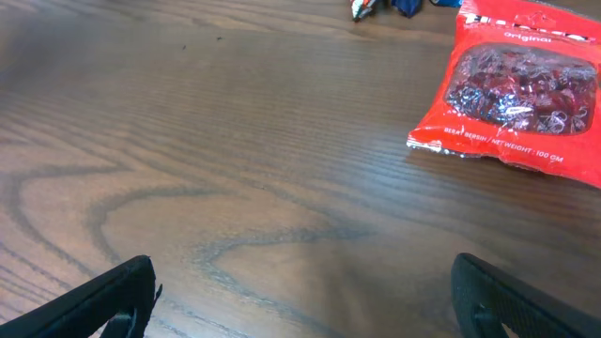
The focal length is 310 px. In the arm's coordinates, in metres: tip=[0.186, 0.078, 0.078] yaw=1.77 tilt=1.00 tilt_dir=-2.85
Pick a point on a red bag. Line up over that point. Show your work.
Red bag: at (514, 112)
Where the gripper would land: (322, 315)
Offset right in the image: about 0.122 m
Offset up in the image: about 0.104 m
Image right, in the arm's axes = (cos(yaw), sin(yaw)) = (cos(1.77), sin(1.77)) = (-0.198, 0.980)
Image up, in the arm's axes = (-sin(yaw), cos(yaw)) = (-0.980, -0.198)
Move = offset right * image right + offset up * image up = 0.122 * (-0.198, 0.980) + 0.104 * (-0.980, -0.198) = (-0.126, 0.099) m
Target = tip + move = (0.186, 0.078) + (-0.126, 0.099) = (0.060, 0.177) m
Length of the move = sqrt((-0.126)^2 + 0.099^2) = 0.160 m
Lined up before moving (within 0.02 m)? 0.160 >= 0.02, so no
